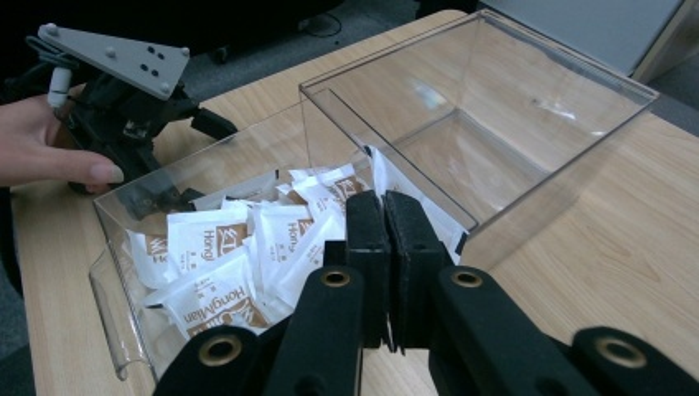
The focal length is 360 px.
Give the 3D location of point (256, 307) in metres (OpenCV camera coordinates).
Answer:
(-0.052, 0.061, 0.200)

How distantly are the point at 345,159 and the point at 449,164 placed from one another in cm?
13.2

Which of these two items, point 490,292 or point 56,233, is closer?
point 490,292

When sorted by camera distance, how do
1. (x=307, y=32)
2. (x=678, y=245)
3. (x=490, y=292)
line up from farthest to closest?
(x=307, y=32) > (x=678, y=245) > (x=490, y=292)

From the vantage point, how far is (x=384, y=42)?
1.613 ft

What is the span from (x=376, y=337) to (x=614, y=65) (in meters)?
1.653

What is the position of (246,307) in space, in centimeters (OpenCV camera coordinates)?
(-5.7, 6.1, 19.8)

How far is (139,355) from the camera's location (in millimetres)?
157

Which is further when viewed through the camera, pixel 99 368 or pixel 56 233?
pixel 56 233

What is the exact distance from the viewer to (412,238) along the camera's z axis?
80mm

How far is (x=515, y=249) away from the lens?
289 mm

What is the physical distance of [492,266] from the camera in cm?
28.2

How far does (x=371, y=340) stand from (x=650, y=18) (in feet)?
5.176

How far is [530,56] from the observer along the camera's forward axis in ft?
0.968

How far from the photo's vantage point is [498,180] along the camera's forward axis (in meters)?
0.336

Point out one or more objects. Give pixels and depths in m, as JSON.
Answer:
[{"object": "sachets", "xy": [215, 248], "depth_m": 0.223}]

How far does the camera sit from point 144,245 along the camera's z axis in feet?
0.754

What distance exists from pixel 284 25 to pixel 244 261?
1586 millimetres
